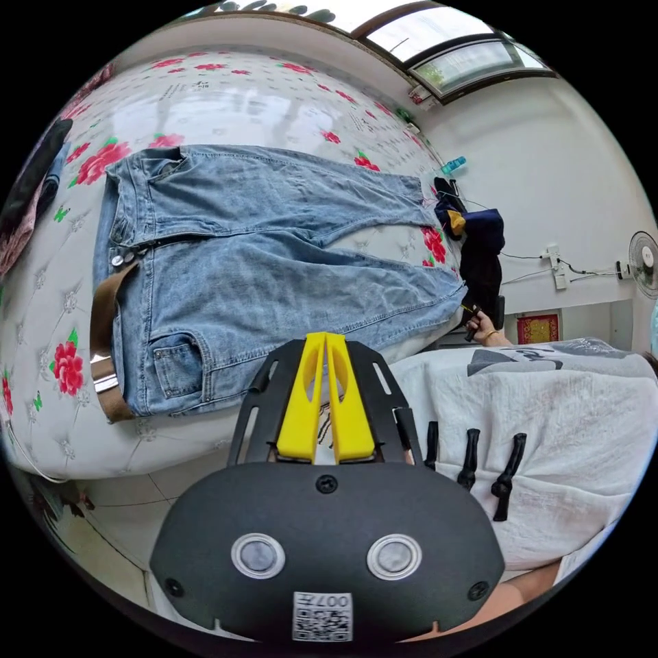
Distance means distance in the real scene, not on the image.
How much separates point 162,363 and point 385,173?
0.87 metres

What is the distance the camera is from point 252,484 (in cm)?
4.3

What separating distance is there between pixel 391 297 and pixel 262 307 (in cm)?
29.5

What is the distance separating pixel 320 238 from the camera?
13.48 inches

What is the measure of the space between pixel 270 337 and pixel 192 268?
15.1cm

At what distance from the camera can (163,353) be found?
6.99 inches

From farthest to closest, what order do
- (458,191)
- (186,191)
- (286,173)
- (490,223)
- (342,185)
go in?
(458,191), (490,223), (342,185), (286,173), (186,191)

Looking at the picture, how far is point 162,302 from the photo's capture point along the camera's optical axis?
0.19 meters

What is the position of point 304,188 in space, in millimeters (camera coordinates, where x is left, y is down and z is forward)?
(59, -310, 341)

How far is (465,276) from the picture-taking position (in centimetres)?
80.8

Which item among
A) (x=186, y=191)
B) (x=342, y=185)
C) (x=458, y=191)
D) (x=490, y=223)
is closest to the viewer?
(x=186, y=191)

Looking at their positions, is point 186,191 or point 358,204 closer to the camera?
point 186,191

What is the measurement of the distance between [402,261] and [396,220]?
0.480 feet

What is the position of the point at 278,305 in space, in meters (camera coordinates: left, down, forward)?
(0.082, -0.043, 0.285)

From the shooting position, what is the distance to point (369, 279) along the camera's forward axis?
1.291ft

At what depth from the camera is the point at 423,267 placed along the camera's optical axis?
1.898ft

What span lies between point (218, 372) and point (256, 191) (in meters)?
0.32

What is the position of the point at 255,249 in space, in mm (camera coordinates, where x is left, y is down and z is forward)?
(114, -124, 257)

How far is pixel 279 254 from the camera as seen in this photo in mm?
286

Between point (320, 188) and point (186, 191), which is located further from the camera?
point (320, 188)

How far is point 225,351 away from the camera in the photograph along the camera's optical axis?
222mm

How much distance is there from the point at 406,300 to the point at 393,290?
62 millimetres

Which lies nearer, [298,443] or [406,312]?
[298,443]
